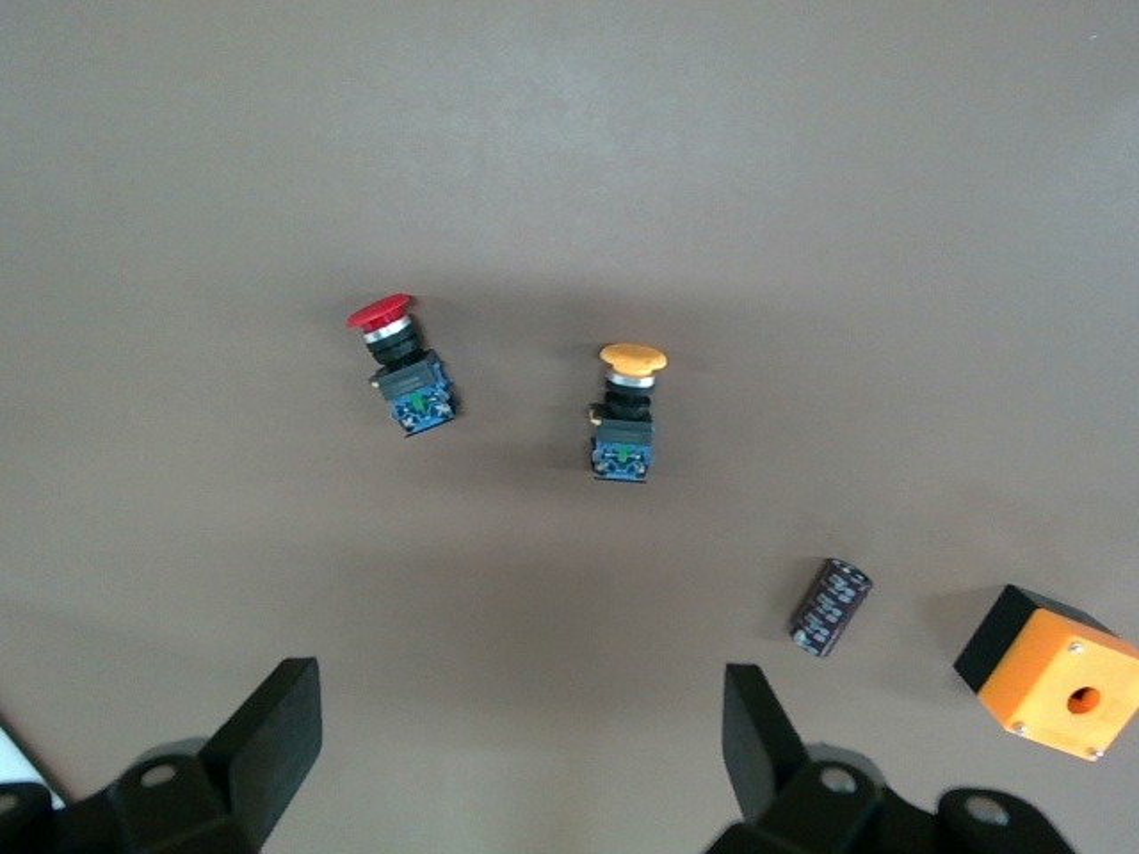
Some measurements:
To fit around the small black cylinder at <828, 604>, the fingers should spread 3.2 cm.
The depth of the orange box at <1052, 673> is 43.0 cm.
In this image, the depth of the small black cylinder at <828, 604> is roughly 45.8 cm.
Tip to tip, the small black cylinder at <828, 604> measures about 6.6 cm.
